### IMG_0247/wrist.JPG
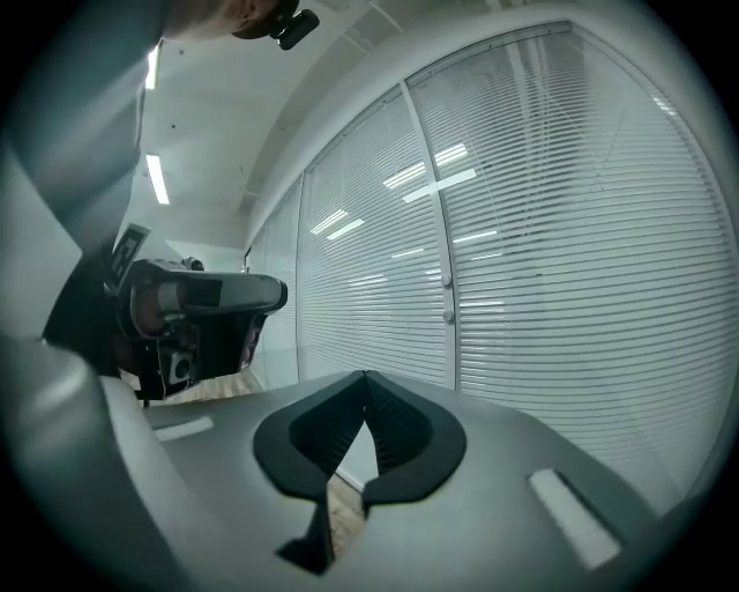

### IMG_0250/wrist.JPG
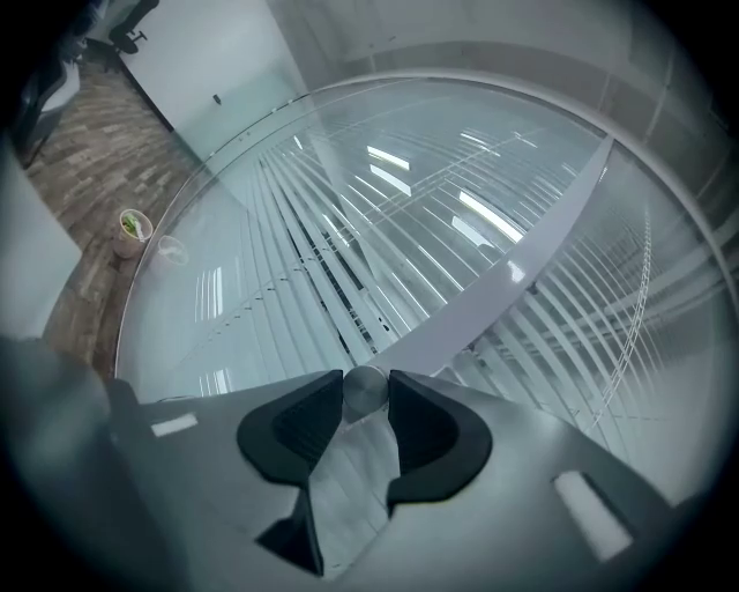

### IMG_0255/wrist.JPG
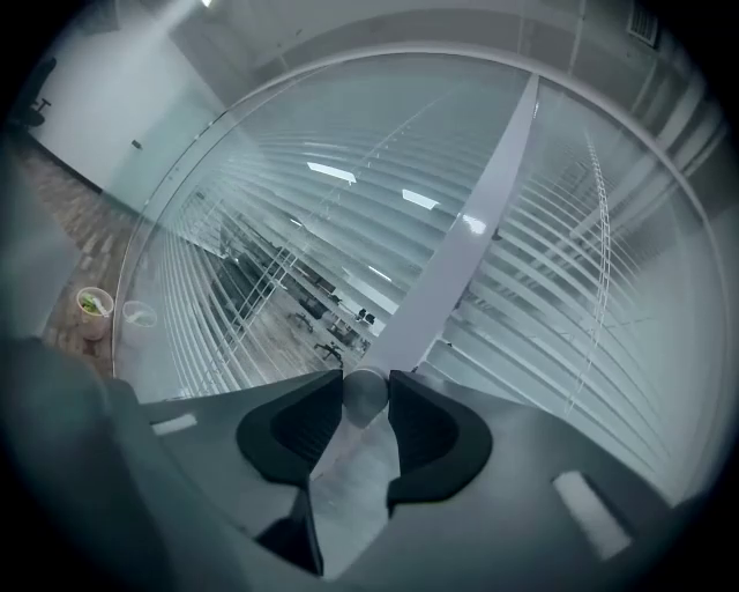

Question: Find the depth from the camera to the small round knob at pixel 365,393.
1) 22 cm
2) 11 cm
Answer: 2

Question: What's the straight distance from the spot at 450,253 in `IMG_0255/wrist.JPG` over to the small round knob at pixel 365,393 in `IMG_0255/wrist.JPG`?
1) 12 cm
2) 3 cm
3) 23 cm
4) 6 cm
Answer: 1

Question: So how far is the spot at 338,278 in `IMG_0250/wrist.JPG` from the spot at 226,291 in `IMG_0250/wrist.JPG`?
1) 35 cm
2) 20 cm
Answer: 2

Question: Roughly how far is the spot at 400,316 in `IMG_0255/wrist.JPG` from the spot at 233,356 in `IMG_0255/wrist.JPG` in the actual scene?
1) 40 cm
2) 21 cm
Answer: 2

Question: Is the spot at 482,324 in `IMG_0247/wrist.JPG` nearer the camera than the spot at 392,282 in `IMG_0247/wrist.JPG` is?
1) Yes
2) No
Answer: 1

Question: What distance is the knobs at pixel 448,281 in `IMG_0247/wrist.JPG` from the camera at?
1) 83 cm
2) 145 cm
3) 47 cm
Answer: 3

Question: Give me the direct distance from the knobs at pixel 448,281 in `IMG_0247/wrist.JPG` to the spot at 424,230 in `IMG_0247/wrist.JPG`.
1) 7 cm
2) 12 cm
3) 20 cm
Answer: 3

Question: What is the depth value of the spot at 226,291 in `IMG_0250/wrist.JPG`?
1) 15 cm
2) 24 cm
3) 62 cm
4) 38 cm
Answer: 2

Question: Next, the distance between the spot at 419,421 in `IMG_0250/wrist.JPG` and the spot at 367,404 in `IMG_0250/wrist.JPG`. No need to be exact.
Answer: 4 cm

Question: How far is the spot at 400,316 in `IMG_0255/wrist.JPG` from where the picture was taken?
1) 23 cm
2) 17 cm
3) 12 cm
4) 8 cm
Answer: 3

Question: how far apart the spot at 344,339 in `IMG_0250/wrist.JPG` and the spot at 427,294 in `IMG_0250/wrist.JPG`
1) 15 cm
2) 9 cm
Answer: 2

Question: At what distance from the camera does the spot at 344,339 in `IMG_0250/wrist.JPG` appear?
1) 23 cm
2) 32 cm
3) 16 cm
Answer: 3

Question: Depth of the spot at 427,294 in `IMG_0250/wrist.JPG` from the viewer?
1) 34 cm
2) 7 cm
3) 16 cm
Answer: 3

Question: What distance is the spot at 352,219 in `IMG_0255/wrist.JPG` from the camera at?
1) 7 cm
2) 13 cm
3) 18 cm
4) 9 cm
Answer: 3

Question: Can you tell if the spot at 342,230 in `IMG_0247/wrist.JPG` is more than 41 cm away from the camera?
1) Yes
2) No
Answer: 1

